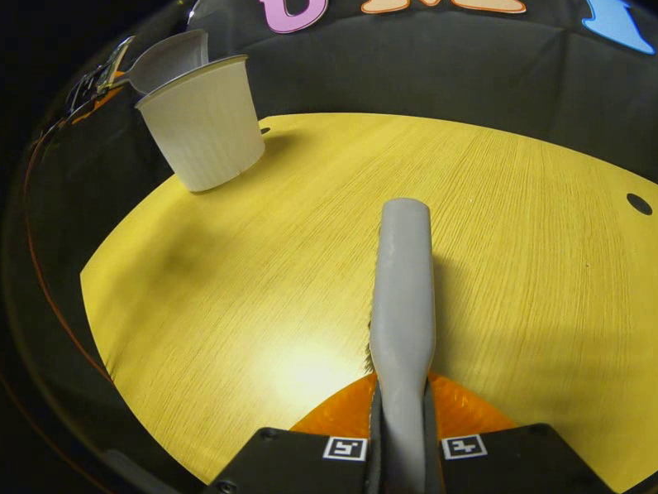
| excess range of the surface at (352, 242) relative to the desktop seen at (534, 272) | 7 centimeters. |
| depth at the surface at (514, 174) | 24 centimeters. |
| the surface at (220, 201) camera distance | 34 centimeters. |
| the desktop seen at (534, 272) to the surface at (337, 221) straight line | 18 centimeters. |
| the surface at (453, 454) vs the surface at (337, 221) nearer | The surface at (453, 454). |
| the surface at (568, 377) or the surface at (469, 257) farther away | The surface at (469, 257). |
